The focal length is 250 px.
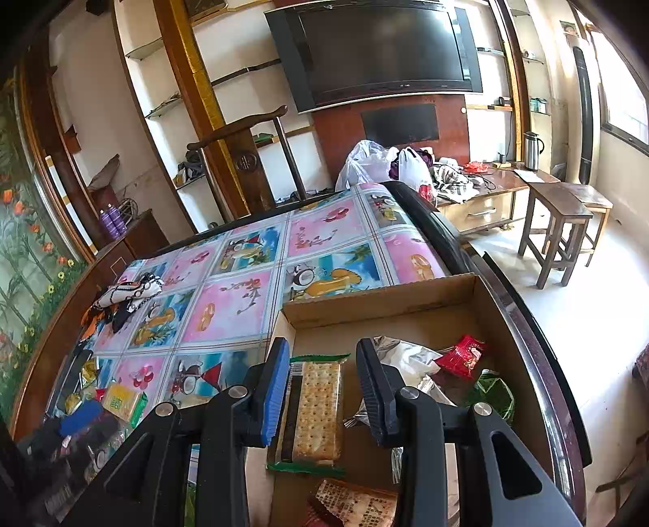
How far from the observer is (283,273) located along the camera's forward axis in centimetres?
36.6

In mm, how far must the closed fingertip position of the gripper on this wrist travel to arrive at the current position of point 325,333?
128

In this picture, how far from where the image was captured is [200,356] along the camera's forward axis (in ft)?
0.923

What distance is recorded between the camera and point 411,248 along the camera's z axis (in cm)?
31.5

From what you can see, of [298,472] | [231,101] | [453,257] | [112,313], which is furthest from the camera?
[231,101]

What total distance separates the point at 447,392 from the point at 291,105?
1.542 m

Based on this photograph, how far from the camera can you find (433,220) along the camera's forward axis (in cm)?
36.3

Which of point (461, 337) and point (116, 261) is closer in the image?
point (461, 337)

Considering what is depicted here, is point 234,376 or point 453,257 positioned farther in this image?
point 453,257

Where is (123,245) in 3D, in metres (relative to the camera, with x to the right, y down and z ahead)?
(-1.221, -0.213, 1.176)

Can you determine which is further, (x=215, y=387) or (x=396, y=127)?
(x=396, y=127)

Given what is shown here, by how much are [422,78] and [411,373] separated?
1.613 m

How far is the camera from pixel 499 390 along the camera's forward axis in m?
0.130

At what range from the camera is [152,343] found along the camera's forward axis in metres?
0.324

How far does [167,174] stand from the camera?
1.159m

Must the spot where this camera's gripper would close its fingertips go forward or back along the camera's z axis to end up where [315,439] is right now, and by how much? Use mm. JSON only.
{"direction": "forward", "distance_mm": 29}

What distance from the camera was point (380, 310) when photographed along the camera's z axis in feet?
0.795

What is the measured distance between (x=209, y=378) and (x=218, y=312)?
10.9 centimetres

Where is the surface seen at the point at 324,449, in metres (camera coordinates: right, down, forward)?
(0.003, 0.123, 0.151)

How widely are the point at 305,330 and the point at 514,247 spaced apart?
1.637 meters

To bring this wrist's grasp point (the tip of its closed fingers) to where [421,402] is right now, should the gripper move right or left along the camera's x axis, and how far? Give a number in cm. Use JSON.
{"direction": "right", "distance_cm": 3.1}

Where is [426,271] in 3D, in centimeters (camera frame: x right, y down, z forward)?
(12.7, -1.0, 28.0)

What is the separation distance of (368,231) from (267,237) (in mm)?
202

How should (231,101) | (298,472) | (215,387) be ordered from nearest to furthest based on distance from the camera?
(298,472), (215,387), (231,101)

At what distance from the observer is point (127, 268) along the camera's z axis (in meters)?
0.577

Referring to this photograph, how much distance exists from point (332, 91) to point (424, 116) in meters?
0.640

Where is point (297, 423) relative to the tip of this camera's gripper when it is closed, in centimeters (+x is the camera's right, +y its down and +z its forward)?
(-1.9, 7.6, 4.3)
